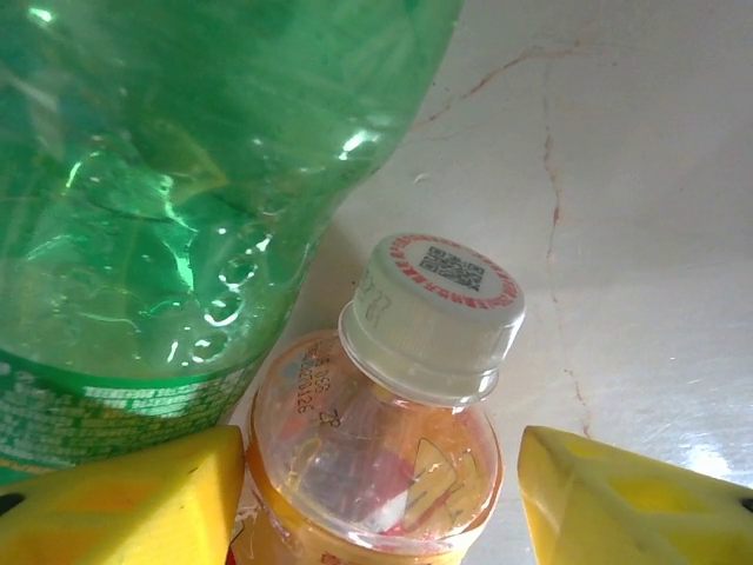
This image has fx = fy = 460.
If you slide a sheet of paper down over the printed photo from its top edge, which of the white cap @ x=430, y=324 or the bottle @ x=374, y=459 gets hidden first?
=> the white cap
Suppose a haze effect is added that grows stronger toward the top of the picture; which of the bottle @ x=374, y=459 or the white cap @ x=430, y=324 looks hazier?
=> the white cap
